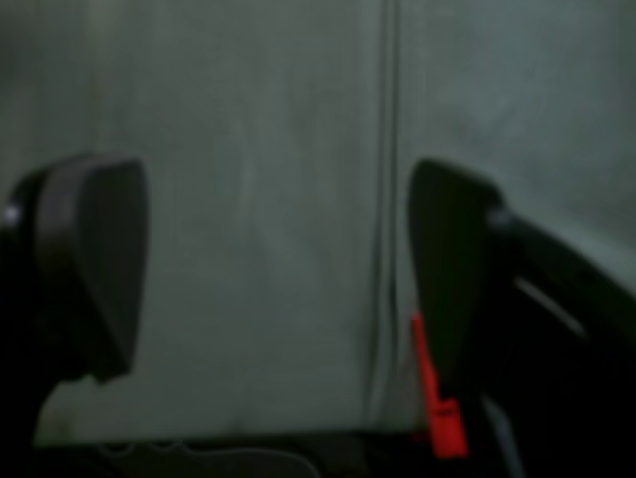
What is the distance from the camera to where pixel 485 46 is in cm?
23.9

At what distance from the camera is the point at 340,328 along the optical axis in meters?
0.207

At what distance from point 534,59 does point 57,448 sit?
251 mm

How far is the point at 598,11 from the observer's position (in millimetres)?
256

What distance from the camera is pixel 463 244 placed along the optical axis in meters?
0.090

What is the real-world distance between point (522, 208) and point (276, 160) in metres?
0.107

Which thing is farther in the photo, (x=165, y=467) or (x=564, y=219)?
(x=564, y=219)

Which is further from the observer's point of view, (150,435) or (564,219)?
(564,219)

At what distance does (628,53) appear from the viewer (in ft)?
0.840

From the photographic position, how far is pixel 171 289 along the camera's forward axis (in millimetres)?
193

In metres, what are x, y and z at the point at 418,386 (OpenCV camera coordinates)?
(0.038, 0.058, 0.210)

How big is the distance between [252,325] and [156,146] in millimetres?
78

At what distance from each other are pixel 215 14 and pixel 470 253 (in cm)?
17.0

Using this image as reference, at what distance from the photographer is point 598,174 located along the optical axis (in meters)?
0.242

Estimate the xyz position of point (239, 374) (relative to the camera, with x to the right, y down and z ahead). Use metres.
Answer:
(-0.030, 0.050, 0.195)

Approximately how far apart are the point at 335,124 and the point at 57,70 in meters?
0.111

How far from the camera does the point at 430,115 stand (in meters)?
0.227

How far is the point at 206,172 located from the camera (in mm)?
202

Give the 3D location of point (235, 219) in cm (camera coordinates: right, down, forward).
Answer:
(-3.2, -0.8, 20.3)
